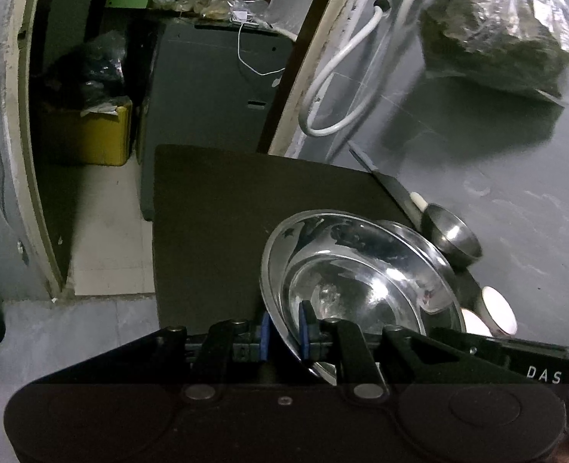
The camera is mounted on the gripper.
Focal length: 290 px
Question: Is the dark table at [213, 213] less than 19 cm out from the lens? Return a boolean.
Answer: False

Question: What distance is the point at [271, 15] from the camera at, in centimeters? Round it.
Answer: It's 97 cm away.

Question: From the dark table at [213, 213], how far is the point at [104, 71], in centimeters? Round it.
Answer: 136 cm or so.

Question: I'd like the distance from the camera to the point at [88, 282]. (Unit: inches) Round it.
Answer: Estimated at 35 in.

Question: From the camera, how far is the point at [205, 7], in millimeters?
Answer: Roughly 905 mm from the viewpoint.

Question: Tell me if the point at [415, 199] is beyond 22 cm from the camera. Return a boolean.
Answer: True

